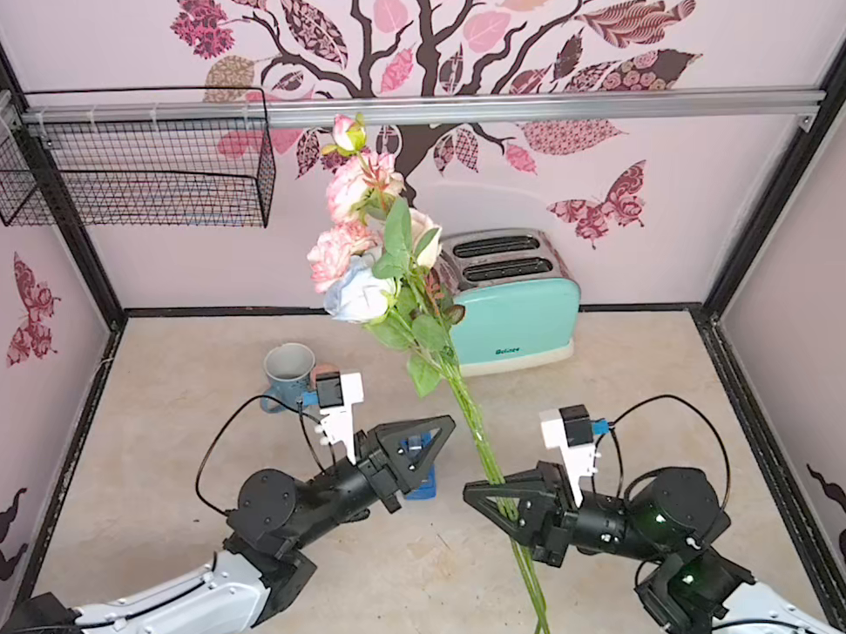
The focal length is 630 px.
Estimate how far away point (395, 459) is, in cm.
64.4
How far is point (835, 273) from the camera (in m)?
0.879
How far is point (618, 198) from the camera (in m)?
1.114
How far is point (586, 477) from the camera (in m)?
0.621
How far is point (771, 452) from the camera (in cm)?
108.8
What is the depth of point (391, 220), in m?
0.517
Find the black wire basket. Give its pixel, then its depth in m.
(37, 174), 0.980 m
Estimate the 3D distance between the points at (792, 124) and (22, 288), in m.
1.233
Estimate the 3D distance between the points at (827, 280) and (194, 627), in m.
0.915
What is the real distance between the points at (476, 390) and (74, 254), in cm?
74.4
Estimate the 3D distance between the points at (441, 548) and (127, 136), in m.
0.763
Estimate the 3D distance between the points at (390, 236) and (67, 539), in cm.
72.8
